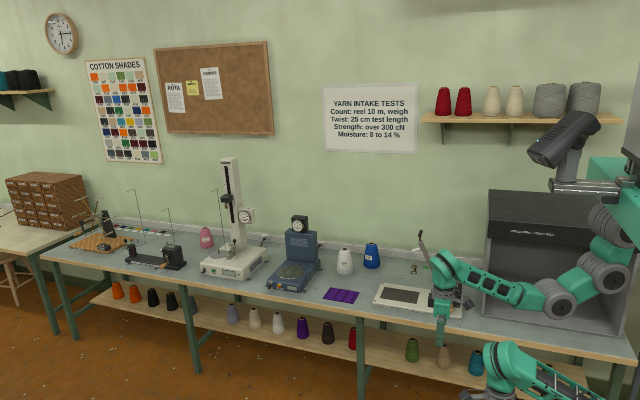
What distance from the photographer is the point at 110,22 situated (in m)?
2.966

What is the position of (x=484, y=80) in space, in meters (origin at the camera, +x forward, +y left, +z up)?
(2.217, -0.892, 0.648)

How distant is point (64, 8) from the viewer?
3.073 metres

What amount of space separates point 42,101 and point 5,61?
53.6cm

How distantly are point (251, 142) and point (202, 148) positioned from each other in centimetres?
42.7

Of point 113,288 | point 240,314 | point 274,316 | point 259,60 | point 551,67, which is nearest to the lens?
point 551,67

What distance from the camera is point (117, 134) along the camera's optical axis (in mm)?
3280

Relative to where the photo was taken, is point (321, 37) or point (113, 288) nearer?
point (321, 37)

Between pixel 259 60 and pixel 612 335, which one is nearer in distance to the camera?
pixel 612 335

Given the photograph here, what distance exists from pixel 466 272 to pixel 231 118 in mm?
2088

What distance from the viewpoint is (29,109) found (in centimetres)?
356.6

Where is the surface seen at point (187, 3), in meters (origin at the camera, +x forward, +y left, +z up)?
(2.699, 0.874, 1.297)

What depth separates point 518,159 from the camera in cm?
228.5

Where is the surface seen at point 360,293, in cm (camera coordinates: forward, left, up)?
(233.7, -23.1, -53.4)

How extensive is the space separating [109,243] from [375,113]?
2216 mm

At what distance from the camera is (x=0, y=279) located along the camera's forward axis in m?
4.400

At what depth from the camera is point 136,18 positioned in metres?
2.876

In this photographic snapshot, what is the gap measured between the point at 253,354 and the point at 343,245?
3.622ft

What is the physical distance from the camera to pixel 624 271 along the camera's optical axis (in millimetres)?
1209

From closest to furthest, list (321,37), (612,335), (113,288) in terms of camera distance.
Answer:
(612,335), (321,37), (113,288)

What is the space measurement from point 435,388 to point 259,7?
2683 mm

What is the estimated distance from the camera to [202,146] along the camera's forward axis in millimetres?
3032

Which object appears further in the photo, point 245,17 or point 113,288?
point 113,288
